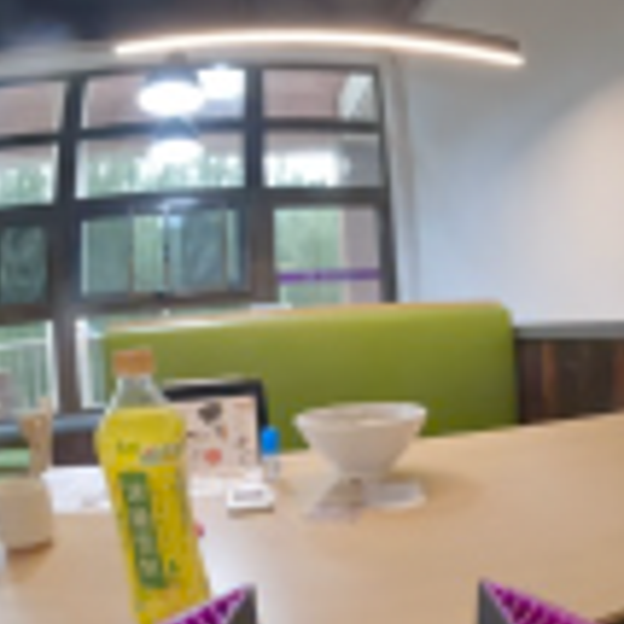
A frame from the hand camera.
[request] From the camera's viewpoint, is the wooden table seen at (527, 533) closer in than pixel (387, 224)? (Y/N)
[reply] Y.
[request] Work out which of the white cup seen at (14, 504) and the bottle seen at (148, 504) is closer to the camera.
[reply] The bottle, by the look of it.
[request] farther from camera: the white bowl seen at (364, 446) or pixel (8, 230)?
[reply] Looks like pixel (8, 230).
